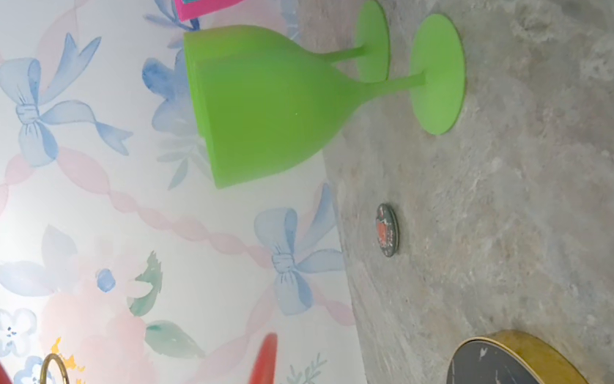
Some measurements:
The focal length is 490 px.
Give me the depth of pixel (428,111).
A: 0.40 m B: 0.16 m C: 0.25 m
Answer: A
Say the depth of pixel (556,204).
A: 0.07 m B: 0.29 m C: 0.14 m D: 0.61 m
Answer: B
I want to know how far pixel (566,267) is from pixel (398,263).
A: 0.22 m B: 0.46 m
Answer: A
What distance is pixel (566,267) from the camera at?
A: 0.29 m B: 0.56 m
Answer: A
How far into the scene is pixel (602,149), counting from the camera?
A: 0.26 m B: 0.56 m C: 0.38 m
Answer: A
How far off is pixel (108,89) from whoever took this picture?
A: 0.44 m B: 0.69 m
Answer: B
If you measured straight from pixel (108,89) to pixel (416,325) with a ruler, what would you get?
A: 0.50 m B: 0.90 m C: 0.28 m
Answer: A
